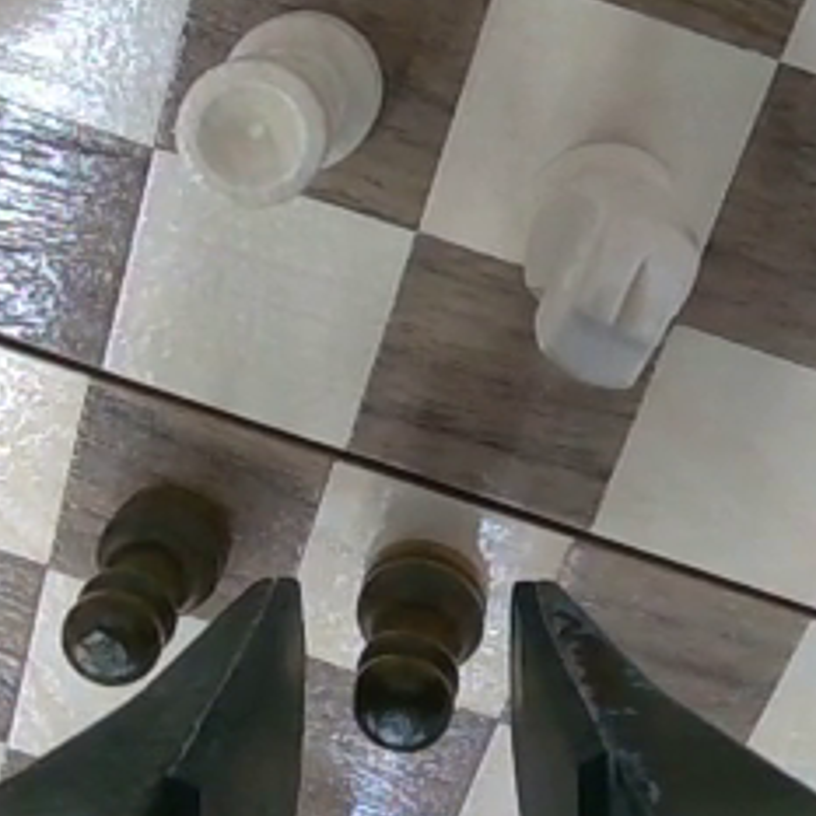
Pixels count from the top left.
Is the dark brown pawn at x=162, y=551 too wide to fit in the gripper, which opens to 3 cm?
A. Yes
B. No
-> B.
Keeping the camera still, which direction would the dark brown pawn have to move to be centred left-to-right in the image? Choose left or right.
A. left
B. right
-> B.
